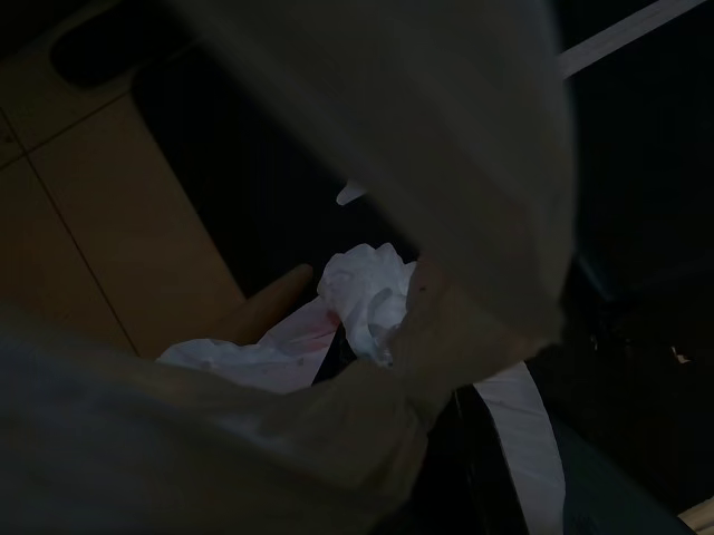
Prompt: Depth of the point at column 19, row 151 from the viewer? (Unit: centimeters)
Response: 66.2 centimeters

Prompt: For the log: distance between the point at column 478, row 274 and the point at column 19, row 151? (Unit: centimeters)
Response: 78.6 centimeters

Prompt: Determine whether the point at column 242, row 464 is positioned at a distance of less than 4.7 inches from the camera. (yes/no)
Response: yes

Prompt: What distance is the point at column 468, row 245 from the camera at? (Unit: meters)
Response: 0.108 meters

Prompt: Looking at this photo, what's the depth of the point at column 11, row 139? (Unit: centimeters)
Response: 66.3 centimeters

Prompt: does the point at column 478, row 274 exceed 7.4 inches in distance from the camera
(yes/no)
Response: no

